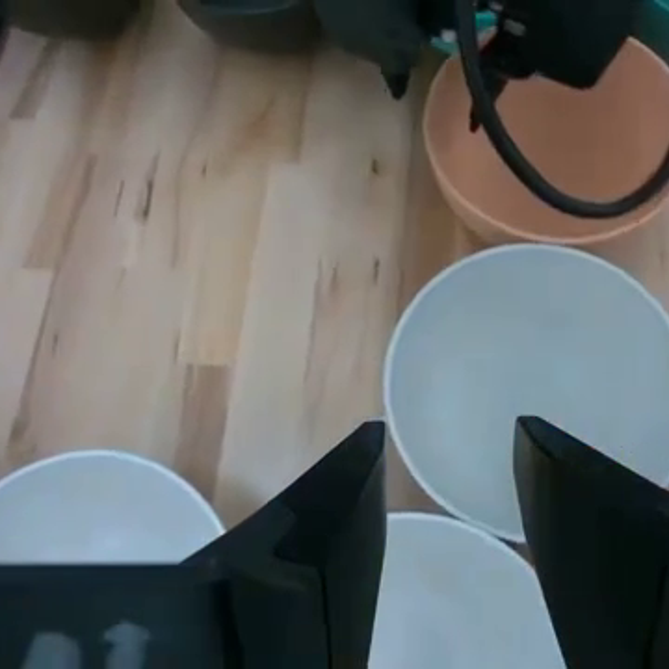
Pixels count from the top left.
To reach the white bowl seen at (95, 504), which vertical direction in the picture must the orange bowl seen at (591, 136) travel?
down
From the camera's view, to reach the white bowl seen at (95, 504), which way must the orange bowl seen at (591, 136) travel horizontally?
left
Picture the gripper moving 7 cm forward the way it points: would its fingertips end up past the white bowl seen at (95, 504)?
Nope.
